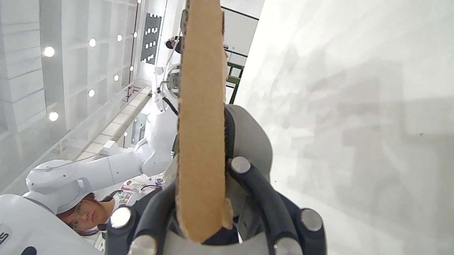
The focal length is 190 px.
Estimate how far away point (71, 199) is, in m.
0.510
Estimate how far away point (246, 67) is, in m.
0.622
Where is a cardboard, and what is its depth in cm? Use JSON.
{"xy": [203, 208], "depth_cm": 7.3}
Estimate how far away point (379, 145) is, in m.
0.157
